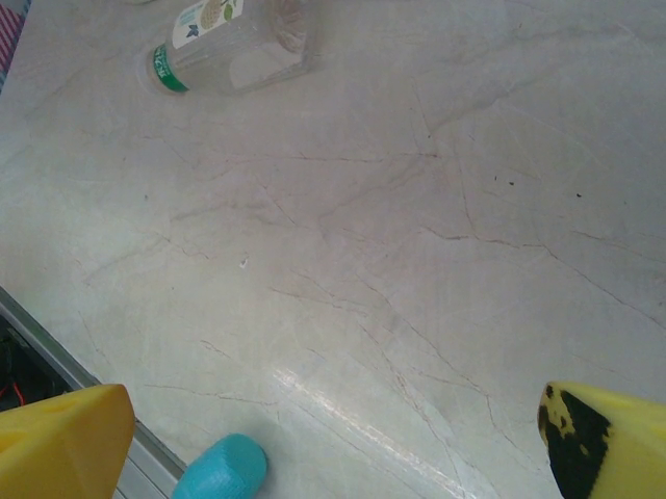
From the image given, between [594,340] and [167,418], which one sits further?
[167,418]

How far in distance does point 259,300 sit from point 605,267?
21.6 cm

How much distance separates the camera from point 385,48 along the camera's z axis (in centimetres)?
28.0

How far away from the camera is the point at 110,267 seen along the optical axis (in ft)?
1.287

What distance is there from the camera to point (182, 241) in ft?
1.147

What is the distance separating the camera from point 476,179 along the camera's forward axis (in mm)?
239

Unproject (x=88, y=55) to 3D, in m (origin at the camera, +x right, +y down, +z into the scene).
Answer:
(-0.275, -0.225, 0.466)

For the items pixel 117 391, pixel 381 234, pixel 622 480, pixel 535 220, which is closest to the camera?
pixel 622 480

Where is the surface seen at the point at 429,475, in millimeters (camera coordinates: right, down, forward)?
(57, 127, 229)

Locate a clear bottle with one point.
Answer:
(229, 42)

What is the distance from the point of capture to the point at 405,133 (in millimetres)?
265

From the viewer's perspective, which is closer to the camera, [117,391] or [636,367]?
[117,391]

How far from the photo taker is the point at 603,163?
8.24 inches

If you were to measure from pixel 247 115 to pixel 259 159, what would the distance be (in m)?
0.043

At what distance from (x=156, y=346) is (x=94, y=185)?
195 millimetres

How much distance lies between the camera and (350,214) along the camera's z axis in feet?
0.905

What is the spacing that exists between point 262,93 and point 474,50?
163mm

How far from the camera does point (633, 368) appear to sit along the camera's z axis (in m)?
0.192
